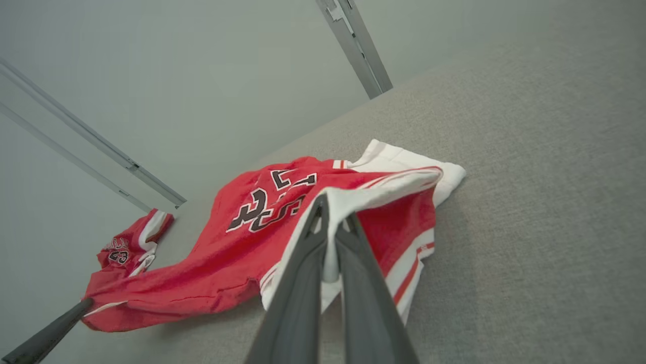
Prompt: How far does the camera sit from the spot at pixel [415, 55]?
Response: Roughly 649 millimeters from the viewpoint.

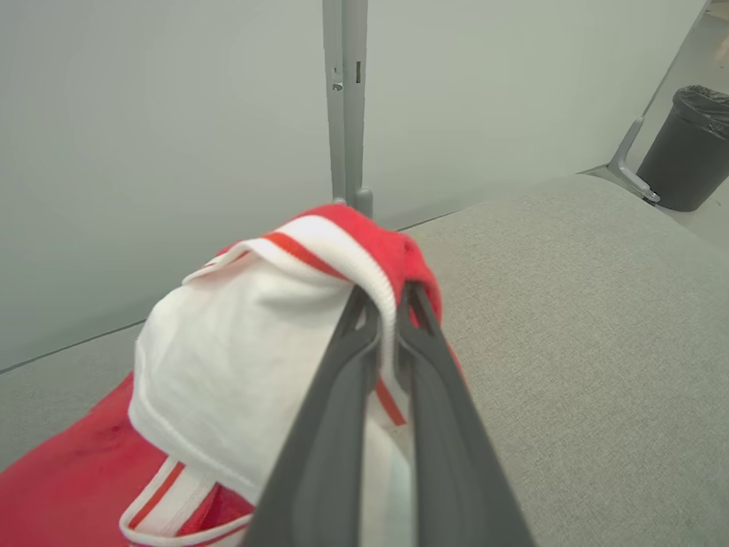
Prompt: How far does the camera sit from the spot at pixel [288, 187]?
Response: Roughly 696 millimeters from the viewpoint.

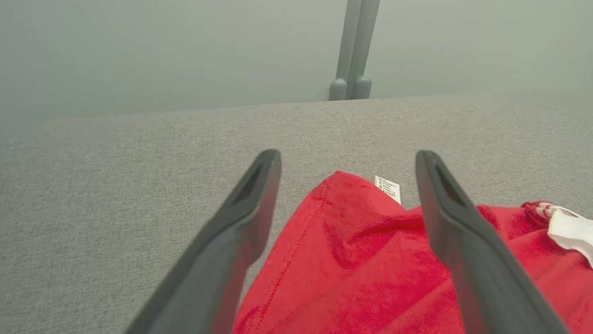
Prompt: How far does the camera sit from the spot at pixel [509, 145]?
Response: Roughly 391 millimeters from the viewpoint.

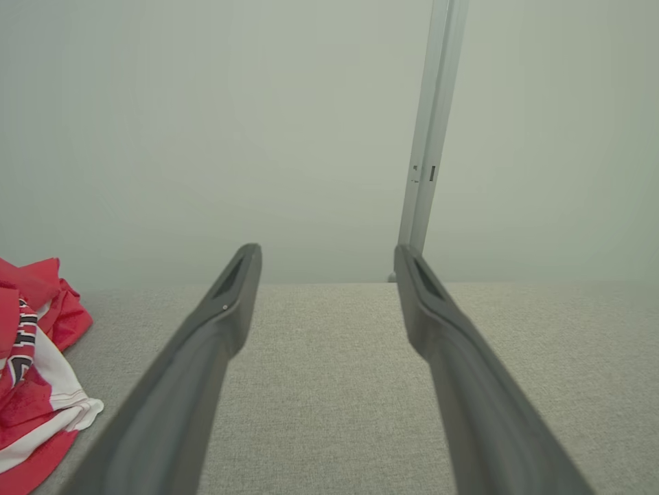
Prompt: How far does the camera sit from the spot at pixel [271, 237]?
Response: Roughly 755 millimeters from the viewpoint.

